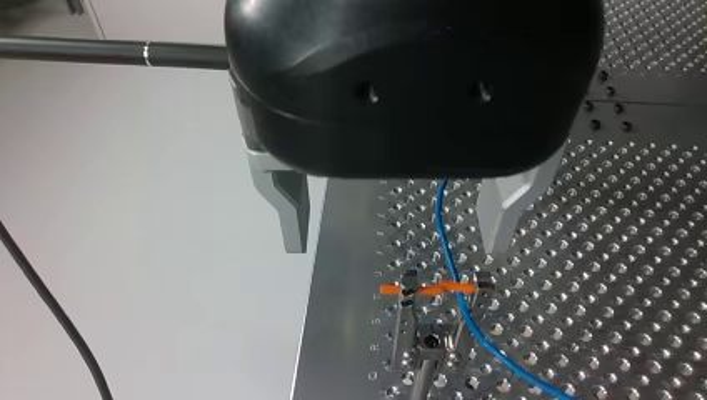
**Quick one: depth of the surface at (x=459, y=199)? Answer in inches.**
The surface at (x=459, y=199) sits 17.0 inches from the camera.

**Please determine whether the surface at (x=437, y=382) is closer to the camera than the surface at (x=566, y=245).**
yes

**Work out which of the surface at (x=67, y=132) and the surface at (x=659, y=309) is closer to the camera.**
Measured from the camera, the closer of the surface at (x=67, y=132) and the surface at (x=659, y=309) is the surface at (x=659, y=309).

**camera to the surface at (x=562, y=314) distance pls
Answer in inches.**
The camera depth at the surface at (x=562, y=314) is 14.1 inches.

**The surface at (x=459, y=199) and the surface at (x=659, y=309): distance? Answer in inches.**
distance from the surface at (x=459, y=199) to the surface at (x=659, y=309) is roughly 6.6 inches

**Depth estimate for the surface at (x=342, y=315), please. Answer in inches.**
The depth of the surface at (x=342, y=315) is 14.0 inches.

